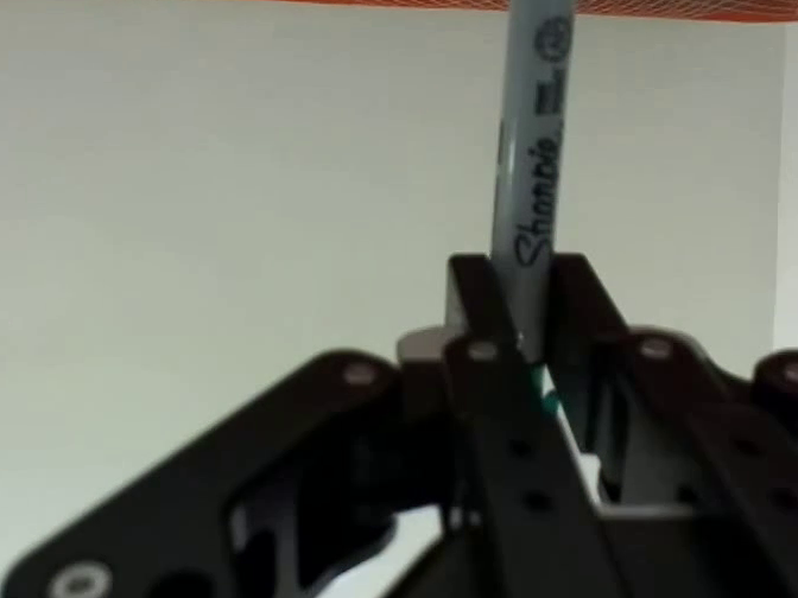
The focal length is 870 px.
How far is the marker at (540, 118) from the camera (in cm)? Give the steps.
Actual size: about 1.0 cm
Endpoints: (503, 116), (563, 120)
Size in the image = sqrt((563 - 503)^2 + (120 - 116)^2) = 60 px
Distance = focal length * actual size / size in the image = 870 * 1.0 / 60 = 14.5 cm
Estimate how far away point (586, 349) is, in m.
0.139
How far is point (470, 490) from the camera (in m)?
0.094
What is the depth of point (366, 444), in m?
0.118
